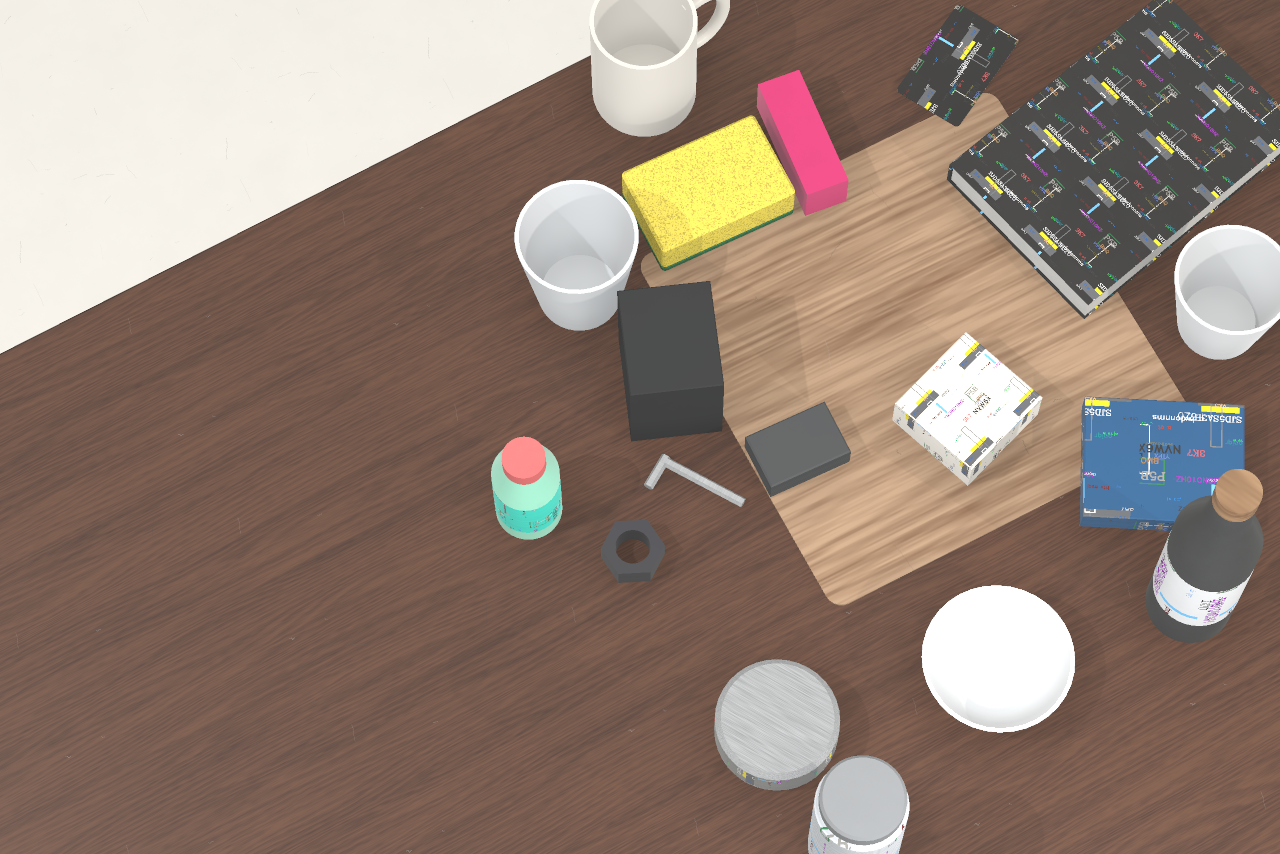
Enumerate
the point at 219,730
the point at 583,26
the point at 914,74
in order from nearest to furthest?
the point at 219,730 → the point at 914,74 → the point at 583,26

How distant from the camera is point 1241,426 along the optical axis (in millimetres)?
2477

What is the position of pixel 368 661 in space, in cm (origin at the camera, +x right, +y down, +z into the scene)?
(-18.8, 16.2, 244.7)

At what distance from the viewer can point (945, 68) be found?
8.530 ft

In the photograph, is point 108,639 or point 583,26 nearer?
point 108,639

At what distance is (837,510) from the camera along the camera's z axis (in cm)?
248.1

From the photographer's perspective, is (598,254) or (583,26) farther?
(583,26)

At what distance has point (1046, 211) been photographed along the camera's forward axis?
2.53 metres

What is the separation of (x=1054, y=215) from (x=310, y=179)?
1.18 meters

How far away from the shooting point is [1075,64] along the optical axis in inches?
101.24

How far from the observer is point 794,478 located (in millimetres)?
2470

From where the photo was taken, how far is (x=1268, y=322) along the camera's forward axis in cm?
244.7

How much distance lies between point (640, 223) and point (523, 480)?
9.99 inches

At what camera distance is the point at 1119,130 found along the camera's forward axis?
2.55 meters

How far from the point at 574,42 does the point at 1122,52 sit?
1.09 metres

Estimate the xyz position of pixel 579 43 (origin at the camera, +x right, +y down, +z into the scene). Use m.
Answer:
(-0.061, -0.388, 3.579)

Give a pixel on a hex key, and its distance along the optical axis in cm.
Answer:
(691, 476), 248.6 cm

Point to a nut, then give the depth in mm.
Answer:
[630,533], 2464 mm

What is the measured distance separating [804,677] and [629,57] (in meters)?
0.50
